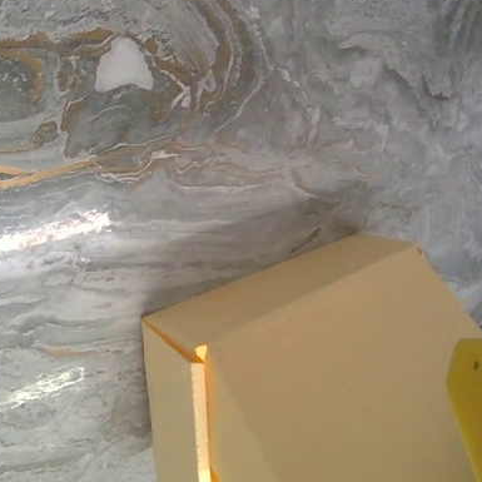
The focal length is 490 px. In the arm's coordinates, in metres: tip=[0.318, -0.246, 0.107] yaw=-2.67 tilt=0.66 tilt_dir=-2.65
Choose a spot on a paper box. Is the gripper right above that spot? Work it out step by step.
Paper box: pixel (299, 372)
Going straight down, the gripper lands at: (39, 194)
Offset right in the picture ≈ 0.070 m
Offset up in the picture ≈ -0.077 m
Picture right, in the arm's axes = (cos(yaw), sin(yaw)) = (cos(-2.67), sin(-2.67)) = (-0.891, -0.454)
Picture up, in the arm's axes = (-sin(yaw), cos(yaw)) = (0.454, -0.891)
Move = offset right × picture right + offset up × picture up = 0.070 × (-0.891, -0.454) + (-0.077) × (0.454, -0.891) = (-0.097, 0.037) m
New position = tip + move = (0.318, -0.246) + (-0.097, 0.037) = (0.221, -0.209) m
Distance to move = √((-0.097)² + 0.037²) = 0.104 m
Lined up (within 0.02 m)? 0.104 ≥ 0.02, so no
